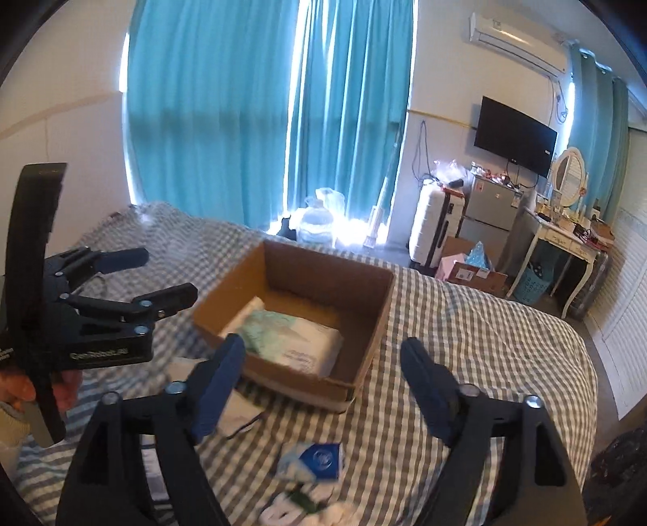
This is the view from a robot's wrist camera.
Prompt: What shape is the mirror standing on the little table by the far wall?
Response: The mirror is oval.

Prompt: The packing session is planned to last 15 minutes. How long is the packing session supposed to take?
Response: 15 minutes

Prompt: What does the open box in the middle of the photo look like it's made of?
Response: It looks like it's made of cardboard.

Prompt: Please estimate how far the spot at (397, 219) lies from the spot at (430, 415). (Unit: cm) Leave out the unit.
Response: 211.5

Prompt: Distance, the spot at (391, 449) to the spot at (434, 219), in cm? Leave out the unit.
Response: 155.9

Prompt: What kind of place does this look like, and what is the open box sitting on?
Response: It looks like a bedroom, and the box is on a bed with a checkered cover.

